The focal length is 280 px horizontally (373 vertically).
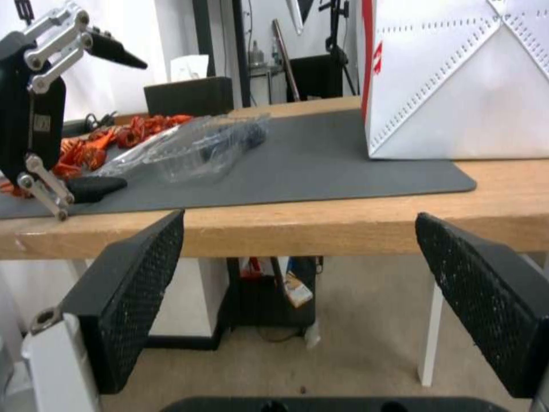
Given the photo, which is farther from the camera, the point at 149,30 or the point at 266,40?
the point at 266,40

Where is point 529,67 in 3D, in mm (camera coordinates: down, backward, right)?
(-87, -230, 214)

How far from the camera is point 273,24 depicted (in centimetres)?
256.3

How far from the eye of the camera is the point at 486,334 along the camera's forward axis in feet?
0.26

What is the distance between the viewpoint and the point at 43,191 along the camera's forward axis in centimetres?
24.8

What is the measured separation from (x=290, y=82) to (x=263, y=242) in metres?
2.55

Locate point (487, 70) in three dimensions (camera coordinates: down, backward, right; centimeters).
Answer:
(-8.9, -23.9, 18.6)

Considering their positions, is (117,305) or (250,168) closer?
(117,305)

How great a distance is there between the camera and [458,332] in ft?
3.71

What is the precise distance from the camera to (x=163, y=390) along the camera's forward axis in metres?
1.07

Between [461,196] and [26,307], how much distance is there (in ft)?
5.81

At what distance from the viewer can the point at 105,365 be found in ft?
0.23

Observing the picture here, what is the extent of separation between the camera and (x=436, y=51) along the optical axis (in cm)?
24.7

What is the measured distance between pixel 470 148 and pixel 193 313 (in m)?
1.11

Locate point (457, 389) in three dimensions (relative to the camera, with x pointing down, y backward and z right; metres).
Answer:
(0.481, -0.952, 0.636)

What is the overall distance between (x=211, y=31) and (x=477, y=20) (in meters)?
0.92

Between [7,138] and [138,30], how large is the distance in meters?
0.71

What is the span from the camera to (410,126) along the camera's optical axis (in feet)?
0.90

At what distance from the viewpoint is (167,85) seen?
0.76 meters

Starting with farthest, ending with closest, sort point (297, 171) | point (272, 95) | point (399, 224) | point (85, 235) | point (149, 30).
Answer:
point (272, 95)
point (149, 30)
point (297, 171)
point (85, 235)
point (399, 224)

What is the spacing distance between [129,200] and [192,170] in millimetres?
68

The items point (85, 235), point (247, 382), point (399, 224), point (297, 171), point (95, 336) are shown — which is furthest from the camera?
point (247, 382)

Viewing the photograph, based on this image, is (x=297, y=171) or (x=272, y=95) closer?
(x=297, y=171)
